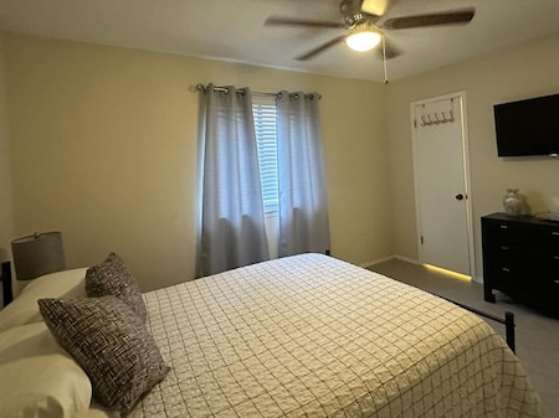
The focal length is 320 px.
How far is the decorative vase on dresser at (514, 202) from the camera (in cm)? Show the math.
Edge pixels: (516, 188), (516, 215)
Real span ~ 26.7 cm
Span in the image = 215 - 188 = 27 px
Distance from the camera = focal length * real span / span in the image = 320 * 26.7 / 27 = 316.4 cm
